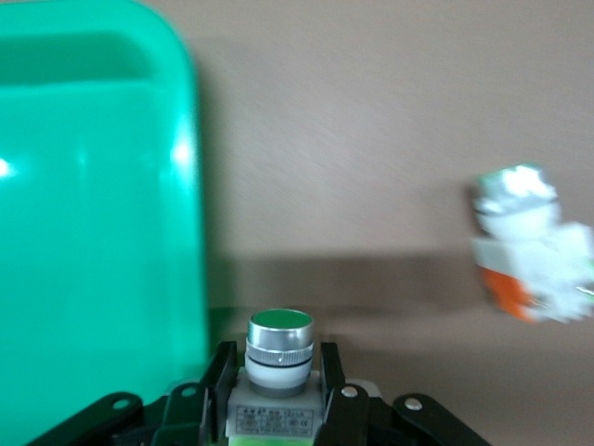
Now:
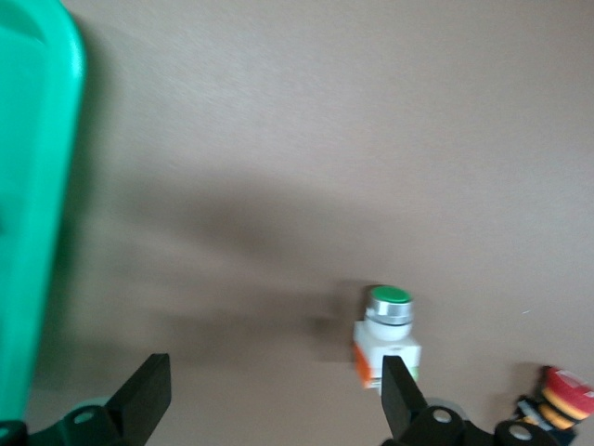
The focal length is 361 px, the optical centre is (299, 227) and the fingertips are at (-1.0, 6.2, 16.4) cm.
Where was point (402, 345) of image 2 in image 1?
[557, 232]
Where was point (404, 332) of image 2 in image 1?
[552, 212]
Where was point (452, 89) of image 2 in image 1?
out of view
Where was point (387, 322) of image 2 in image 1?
[517, 206]
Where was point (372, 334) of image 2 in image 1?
[504, 237]
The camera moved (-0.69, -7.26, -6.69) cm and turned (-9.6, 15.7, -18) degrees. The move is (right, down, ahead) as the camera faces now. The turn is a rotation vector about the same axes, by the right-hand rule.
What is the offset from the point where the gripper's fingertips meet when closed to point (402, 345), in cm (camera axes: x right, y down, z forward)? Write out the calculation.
Match in image 1: (557, 232)
Lens distortion: small
With the camera's turn undone = (557, 232) rotated by (9.6, -15.7, 18) degrees = (427, 230)
Parallax in y = 230 − 345 = -115 px
Pixels from centre = 230 − 227 = 3 px
Depth = (focal length × move down − pixels from centre × move ahead) / parallax = (361 × (-7.26) − 3 × (-6.69)) / (-115) = (-2620.86 − (-20.07)) / (-115) = -2600.79 / (-115) = 22.6 cm
Right of the camera = (x − centre x) × depth / focal length = (402 − 299) × 22.6 / 361 = 6.4 cm
Down from the camera = (y − centre y) × depth / focal length = (345 − 227) × 22.6 / 361 = 7.4 cm
Offset = (right, down, depth) − fingertips = (6.4, 7.4, 22.6) − (-1.0, 6.2, 16.4) = (7.4, 1.2, 6.2) cm
Between the fingers? no
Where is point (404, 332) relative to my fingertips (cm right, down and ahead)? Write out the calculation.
Match in image 1: (552, 212)
Lens distortion: small
With the camera's turn undone = (552, 212) rotated by (9.6, -15.7, 18) degrees = (430, 212)
Parallax in y = 212 − 332 = -120 px
Pixels from centre = 212 − 227 = -15 px
Depth = (focal length × move down − pixels from centre × move ahead) / parallax = (361 × (-7.26) − (-15) × (-6.69)) / (-120) = (-2620.86 − 100.35) / (-120) = -2721.21 / (-120) = 22.7 cm
Right of the camera = (x − centre x) × depth / focal length = (404 − 299) × 22.7 / 361 = 6.6 cm
Down from the camera = (y − centre y) × depth / focal length = (332 − 227) × 22.7 / 361 = 6.6 cm
Offset = (right, down, depth) − fingertips = (6.6, 6.6, 22.7) − (-1.0, 6.2, 16.4) = (7.6, 0.4, 6.3) cm
Between the fingers? no
